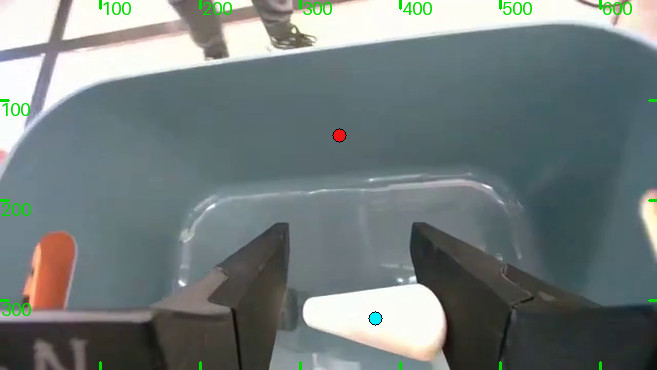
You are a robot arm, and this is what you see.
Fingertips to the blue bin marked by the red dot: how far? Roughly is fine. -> ~0.09 meters.
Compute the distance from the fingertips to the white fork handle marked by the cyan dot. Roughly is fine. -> ~0.03 meters.
